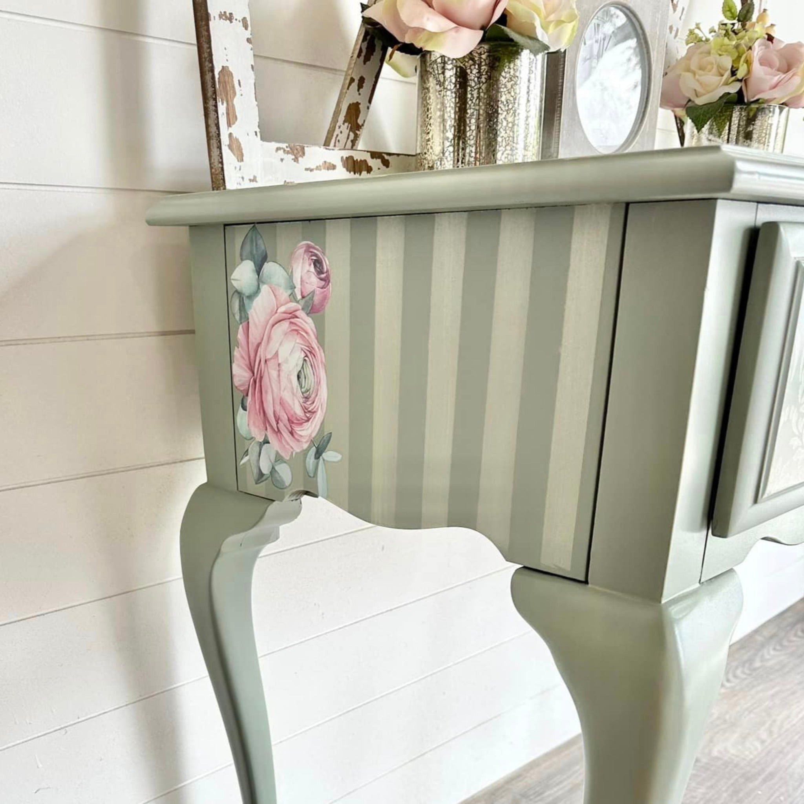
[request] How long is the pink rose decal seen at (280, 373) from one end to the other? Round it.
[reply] 6 in
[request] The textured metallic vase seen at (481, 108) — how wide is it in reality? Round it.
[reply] 5 in
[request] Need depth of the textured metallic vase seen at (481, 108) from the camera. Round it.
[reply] 40 in
